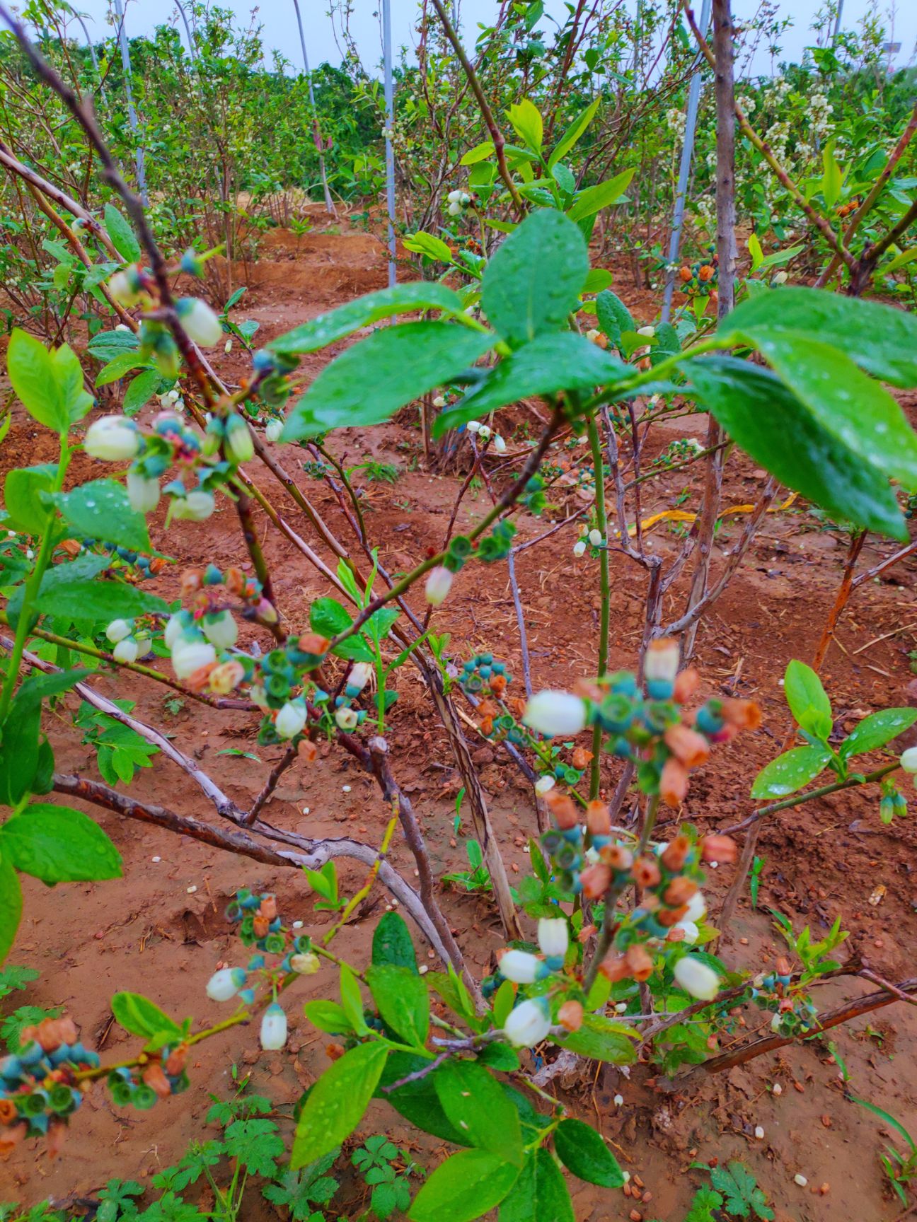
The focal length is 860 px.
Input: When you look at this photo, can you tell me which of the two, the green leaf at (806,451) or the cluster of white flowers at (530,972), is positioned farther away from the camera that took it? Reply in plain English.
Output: Looks like the cluster of white flowers.
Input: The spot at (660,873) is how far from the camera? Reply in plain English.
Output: Around 6 inches.
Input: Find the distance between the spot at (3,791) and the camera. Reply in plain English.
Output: Its depth is about 7 inches.
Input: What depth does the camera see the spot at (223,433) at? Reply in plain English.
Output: It's 6 inches away.
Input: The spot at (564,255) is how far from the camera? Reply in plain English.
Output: About 6 inches from the camera.
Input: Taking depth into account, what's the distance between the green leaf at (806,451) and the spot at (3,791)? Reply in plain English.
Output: About 7 inches.
